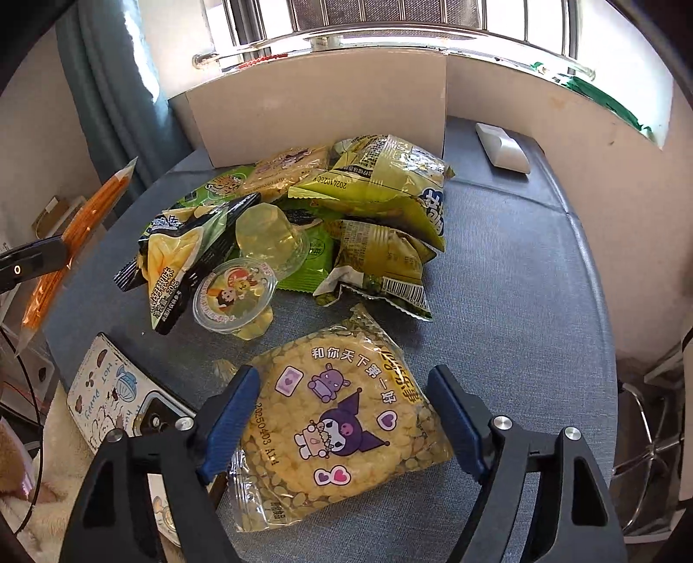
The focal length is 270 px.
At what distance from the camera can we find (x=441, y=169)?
148mm

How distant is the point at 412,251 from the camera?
12.8cm

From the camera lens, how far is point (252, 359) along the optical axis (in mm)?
138

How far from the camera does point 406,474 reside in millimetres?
97

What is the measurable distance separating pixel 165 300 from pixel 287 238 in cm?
7.7

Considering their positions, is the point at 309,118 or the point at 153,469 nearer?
the point at 153,469

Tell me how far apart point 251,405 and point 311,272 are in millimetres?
83

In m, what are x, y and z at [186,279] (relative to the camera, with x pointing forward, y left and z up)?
(0.126, 0.083, 0.011)

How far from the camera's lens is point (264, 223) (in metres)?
0.140

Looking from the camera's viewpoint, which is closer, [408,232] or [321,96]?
[408,232]

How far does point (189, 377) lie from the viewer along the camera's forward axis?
13.4cm

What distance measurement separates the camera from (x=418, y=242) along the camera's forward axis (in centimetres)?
13.7

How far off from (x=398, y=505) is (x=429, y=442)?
0.112 ft

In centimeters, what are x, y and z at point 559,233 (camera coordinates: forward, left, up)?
(16.7, -18.7, 5.6)

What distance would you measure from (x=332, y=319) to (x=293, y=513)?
101mm

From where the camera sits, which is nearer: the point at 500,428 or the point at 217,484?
the point at 500,428

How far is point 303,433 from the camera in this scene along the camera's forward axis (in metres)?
0.095

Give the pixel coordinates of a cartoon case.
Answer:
(117,399)

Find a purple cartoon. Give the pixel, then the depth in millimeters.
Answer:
(342, 416), 97 millimeters
